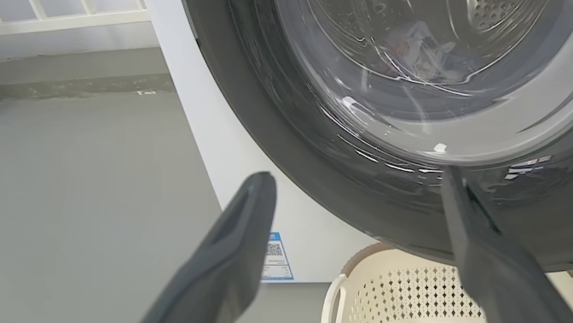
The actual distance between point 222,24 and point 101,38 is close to 1.17 meters.
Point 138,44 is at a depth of 1.40 meters.
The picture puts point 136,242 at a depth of 0.82 meters.
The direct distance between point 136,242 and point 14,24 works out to 1.02 meters.
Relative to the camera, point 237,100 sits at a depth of 0.42 meters.
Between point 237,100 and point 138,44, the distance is 1.11 meters.
